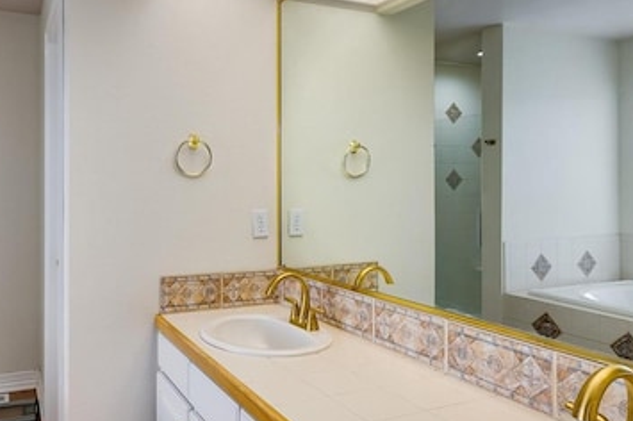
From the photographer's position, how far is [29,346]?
3.17 m

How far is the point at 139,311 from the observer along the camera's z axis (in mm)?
1916

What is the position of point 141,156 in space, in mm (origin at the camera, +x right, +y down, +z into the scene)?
(-669, -207, 1889)

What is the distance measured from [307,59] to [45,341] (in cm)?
197

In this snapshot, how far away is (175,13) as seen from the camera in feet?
6.35

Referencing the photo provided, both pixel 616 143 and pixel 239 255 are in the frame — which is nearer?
pixel 616 143

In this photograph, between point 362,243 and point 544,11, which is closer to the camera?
point 544,11

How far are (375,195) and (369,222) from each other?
0.09 meters

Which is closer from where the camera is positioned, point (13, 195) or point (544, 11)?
point (544, 11)

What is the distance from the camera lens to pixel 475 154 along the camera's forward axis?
1465 mm

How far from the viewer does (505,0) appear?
1376 mm

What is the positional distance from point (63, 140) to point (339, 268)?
118 cm

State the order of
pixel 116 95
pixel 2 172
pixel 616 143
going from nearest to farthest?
pixel 616 143, pixel 116 95, pixel 2 172

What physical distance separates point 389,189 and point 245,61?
2.69 ft

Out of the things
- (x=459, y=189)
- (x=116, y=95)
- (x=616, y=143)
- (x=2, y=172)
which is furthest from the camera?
(x=2, y=172)

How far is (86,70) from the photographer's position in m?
1.76

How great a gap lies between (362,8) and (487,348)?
1232 mm

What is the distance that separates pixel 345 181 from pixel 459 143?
0.54 meters

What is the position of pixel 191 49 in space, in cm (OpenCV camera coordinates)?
(-50, -64, 197)

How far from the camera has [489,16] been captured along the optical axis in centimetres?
142

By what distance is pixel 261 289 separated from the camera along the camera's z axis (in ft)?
7.13

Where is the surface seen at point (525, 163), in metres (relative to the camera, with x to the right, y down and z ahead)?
(0.48, -0.12, 1.34)

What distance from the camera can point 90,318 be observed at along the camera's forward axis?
182 centimetres
